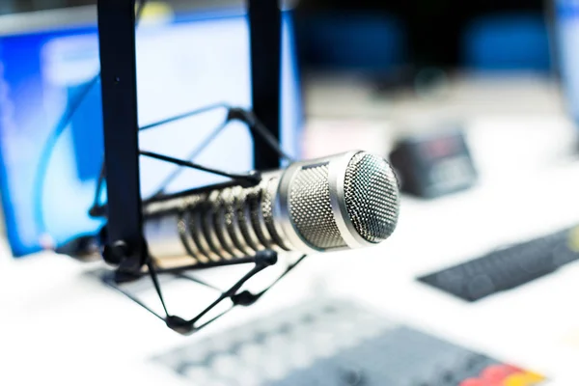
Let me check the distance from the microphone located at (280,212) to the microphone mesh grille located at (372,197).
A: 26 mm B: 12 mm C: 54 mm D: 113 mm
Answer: C
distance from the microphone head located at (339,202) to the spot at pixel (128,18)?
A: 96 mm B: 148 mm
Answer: B
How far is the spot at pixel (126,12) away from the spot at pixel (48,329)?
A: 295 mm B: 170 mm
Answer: A
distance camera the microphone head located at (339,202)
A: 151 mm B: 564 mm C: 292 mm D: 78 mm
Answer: B
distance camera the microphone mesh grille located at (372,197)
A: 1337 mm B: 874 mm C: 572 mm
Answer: C
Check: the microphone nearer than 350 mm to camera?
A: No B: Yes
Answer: A
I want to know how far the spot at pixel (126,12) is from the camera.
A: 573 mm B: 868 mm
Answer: A
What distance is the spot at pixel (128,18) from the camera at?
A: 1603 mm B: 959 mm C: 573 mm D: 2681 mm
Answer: C
